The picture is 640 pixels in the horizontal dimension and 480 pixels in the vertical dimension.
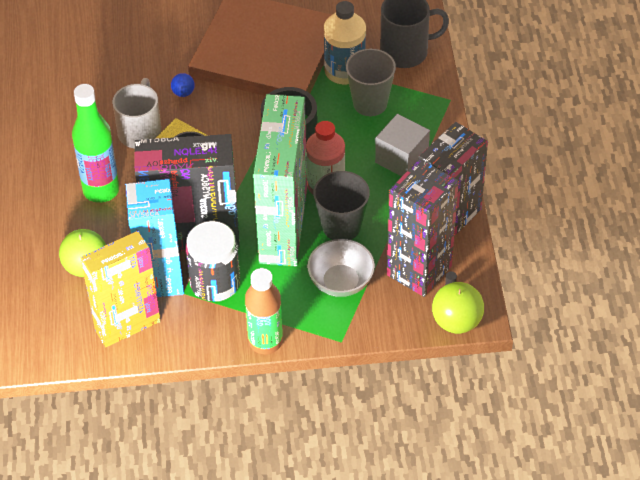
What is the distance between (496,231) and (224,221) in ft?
3.737

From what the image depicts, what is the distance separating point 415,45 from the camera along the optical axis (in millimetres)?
2912

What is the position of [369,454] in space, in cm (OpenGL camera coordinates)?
(9.6, -41.6, -334.2)

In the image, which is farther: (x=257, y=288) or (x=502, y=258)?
(x=502, y=258)

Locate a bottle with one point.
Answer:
[263,313]

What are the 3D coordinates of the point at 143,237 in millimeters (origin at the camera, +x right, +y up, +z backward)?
(-260, 4, -2539)

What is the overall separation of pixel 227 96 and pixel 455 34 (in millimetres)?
1236

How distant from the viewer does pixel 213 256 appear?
2.568 metres

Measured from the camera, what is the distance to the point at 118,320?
8.437ft

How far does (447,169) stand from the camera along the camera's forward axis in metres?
2.592

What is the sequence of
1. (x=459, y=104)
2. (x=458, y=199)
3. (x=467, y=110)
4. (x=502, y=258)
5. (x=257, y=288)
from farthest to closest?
1. (x=467, y=110)
2. (x=502, y=258)
3. (x=459, y=104)
4. (x=458, y=199)
5. (x=257, y=288)

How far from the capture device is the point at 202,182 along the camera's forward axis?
2584 mm

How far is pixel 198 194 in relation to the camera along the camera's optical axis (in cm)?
260.5

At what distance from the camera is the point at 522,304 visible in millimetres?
3555

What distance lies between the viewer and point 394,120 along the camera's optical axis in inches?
109.96

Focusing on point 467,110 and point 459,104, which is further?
point 467,110

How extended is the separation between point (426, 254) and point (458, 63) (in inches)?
58.22

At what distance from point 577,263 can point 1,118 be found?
132.2 cm
